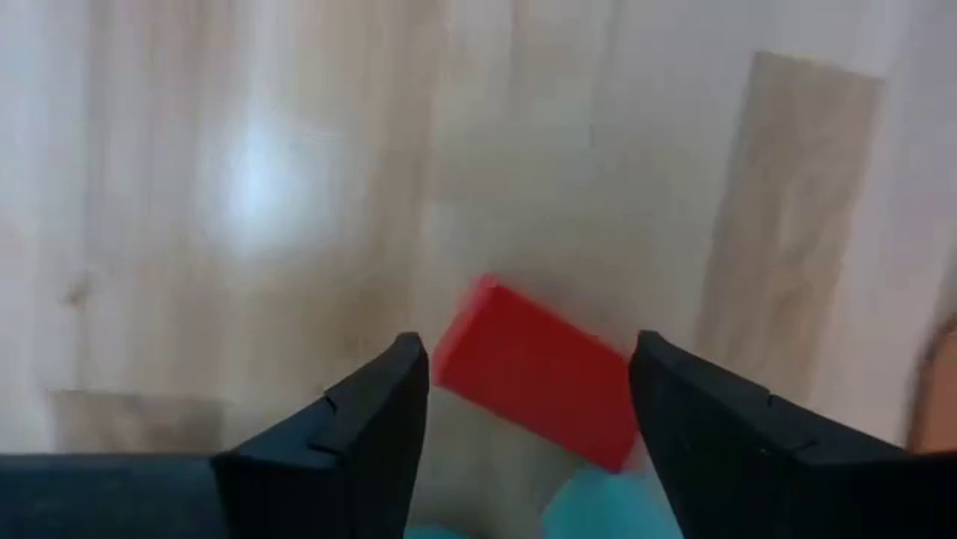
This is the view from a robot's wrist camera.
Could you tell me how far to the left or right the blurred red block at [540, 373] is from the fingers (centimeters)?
0.5 centimetres right

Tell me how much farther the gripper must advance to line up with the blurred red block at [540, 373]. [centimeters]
1.2 centimetres

